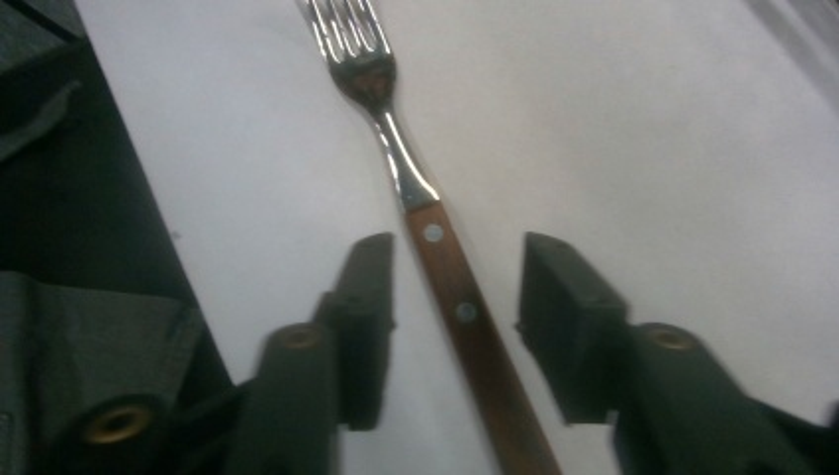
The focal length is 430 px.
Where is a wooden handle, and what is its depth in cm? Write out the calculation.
Position in the image: (517, 438)
Edges: (457, 354), (497, 337)
Apparent size = sqrt((497 - 457)^2 + (354 - 337)^2) = 43 px
Physical size ≈ 1.4 cm
Depth = focal length * physical size / apparent size = 430 * 1.4 / 43 = 14.0 cm
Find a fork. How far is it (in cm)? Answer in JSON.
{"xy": [357, 52], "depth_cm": 16.2}
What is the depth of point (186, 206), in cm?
15.6
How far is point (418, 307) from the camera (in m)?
0.14
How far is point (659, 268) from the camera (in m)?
0.14
